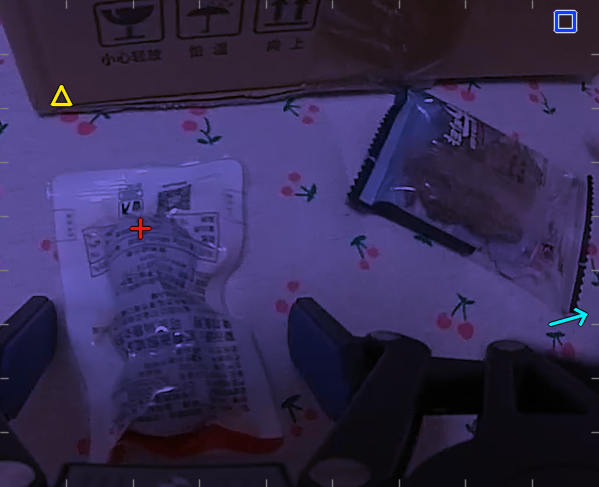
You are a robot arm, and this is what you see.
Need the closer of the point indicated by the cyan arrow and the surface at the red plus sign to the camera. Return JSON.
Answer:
{"result": "surface at the red plus sign"}
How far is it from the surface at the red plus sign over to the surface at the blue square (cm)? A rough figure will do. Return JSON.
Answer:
{"result_cm": 18}
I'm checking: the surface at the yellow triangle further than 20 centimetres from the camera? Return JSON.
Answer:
{"result": false}
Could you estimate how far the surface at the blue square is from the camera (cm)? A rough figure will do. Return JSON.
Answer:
{"result_cm": 19}
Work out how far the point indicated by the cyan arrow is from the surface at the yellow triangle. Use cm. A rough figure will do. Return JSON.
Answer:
{"result_cm": 20}
